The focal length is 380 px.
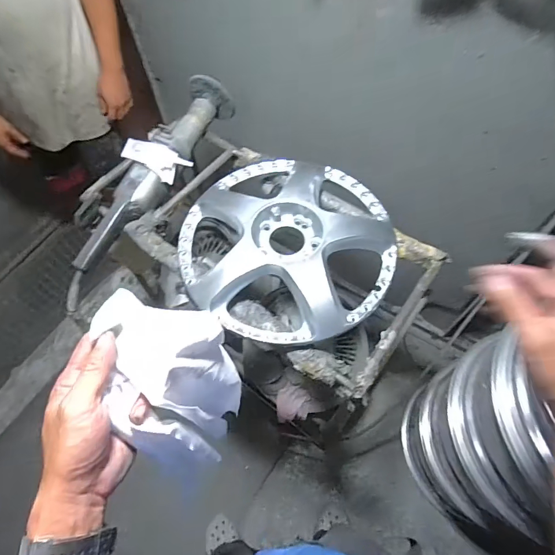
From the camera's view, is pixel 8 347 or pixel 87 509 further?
pixel 8 347

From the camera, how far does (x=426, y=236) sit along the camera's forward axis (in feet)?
3.33

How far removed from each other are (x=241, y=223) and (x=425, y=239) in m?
0.54

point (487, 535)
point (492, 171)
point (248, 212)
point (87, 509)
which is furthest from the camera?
point (487, 535)

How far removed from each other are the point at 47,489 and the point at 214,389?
0.554 ft

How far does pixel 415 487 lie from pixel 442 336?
1.594 feet

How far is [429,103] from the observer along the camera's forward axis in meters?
0.80

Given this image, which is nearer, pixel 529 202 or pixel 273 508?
pixel 529 202

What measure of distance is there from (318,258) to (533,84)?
488 millimetres

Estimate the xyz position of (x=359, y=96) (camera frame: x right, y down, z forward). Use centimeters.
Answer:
(18.1, -39.6, 83.4)

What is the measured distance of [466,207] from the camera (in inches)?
36.10

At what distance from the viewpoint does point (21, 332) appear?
5.051 feet

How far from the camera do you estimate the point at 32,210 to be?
150.3cm

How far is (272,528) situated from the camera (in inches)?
44.86

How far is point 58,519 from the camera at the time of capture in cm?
29.5

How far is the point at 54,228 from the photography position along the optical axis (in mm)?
1553

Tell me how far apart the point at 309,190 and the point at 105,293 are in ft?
3.58

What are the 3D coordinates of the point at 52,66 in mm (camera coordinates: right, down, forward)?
(-565, -530, 957)

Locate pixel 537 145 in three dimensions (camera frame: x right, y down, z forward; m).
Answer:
(0.503, -0.254, 0.735)

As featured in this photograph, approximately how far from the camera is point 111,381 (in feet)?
1.14

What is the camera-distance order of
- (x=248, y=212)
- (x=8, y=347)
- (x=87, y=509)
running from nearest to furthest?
(x=87, y=509)
(x=248, y=212)
(x=8, y=347)

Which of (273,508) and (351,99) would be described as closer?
(351,99)

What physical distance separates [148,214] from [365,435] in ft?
3.07
